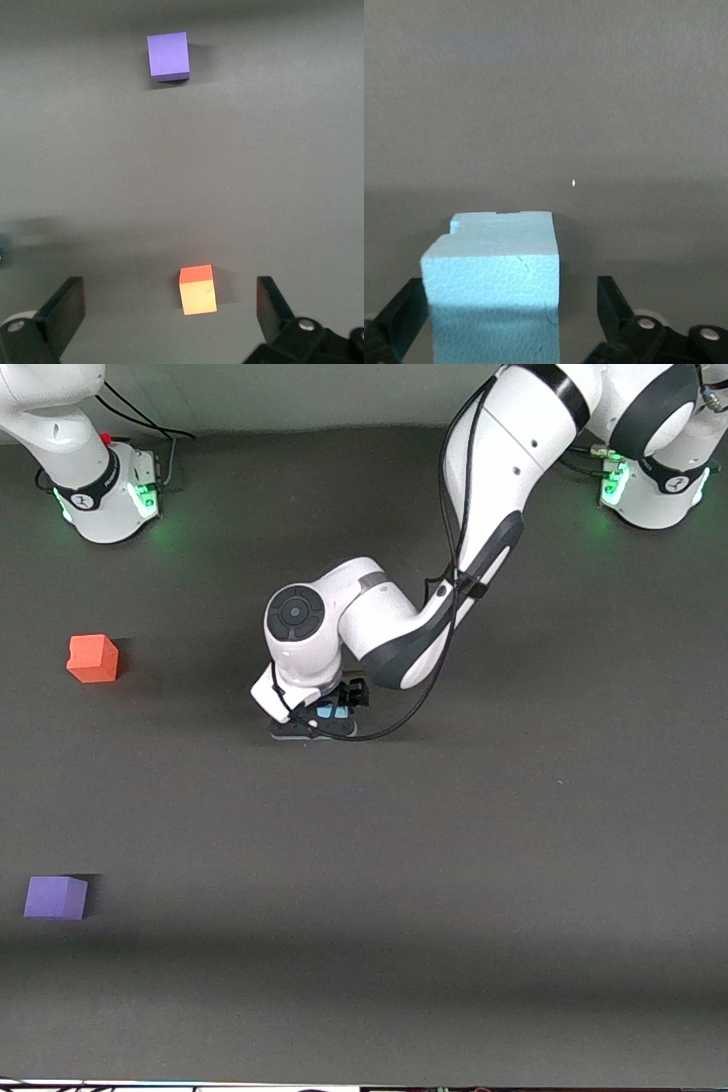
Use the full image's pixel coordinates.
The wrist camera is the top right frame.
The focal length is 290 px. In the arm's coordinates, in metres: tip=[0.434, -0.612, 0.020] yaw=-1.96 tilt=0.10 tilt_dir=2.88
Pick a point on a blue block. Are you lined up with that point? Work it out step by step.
Blue block: at (492, 291)
Going straight down, the gripper lands at: (513, 296)
Error right in the picture ≈ -0.007 m
Error up in the picture ≈ 0.022 m
Picture right, in the arm's axes = (cos(yaw), sin(yaw)) = (cos(-1.96), sin(-1.96)) = (-0.379, -0.925)
Picture up, in the arm's axes = (-sin(yaw), cos(yaw)) = (0.925, -0.379)
Move = error right × picture right + error up × picture up = -0.007 × (-0.379, -0.925) + 0.022 × (0.925, -0.379) = (0.023, -0.002) m
New position = tip + move = (0.434, -0.612) + (0.023, -0.002) = (0.457, -0.614) m
Length of the move = √(0.023² + (-0.002)²) = 0.023 m
Lined up (within 0.02 m)? 0.023 ≥ 0.02, so no
